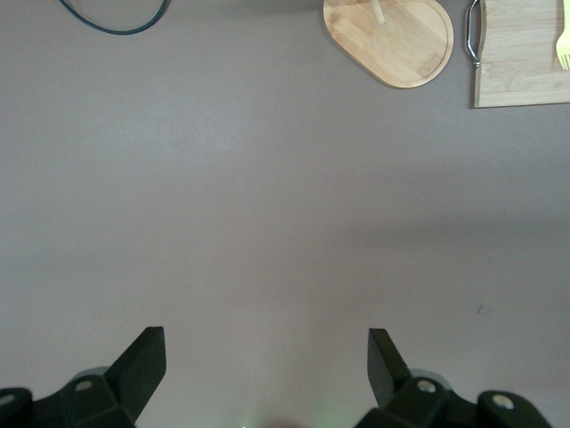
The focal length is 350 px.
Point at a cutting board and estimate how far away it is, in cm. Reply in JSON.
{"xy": [406, 51], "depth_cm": 54.4}
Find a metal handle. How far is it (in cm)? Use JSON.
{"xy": [476, 60], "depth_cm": 54.1}
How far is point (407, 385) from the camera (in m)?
0.109
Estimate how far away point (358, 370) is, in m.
0.668
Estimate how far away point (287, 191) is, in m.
0.605
